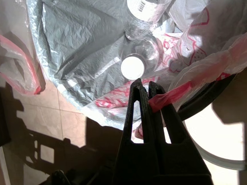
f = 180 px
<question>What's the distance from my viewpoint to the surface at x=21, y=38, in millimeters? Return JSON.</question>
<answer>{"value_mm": 605}</answer>
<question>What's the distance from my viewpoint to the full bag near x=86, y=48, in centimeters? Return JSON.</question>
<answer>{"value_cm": 28.7}</answer>
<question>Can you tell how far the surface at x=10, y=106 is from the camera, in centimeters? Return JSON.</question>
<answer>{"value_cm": 75.2}</answer>
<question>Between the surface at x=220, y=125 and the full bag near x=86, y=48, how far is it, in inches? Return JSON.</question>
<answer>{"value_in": 14.4}</answer>
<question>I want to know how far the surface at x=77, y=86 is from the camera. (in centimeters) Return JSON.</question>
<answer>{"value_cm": 25.8}</answer>
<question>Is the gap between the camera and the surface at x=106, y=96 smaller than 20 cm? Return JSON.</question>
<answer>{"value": false}</answer>
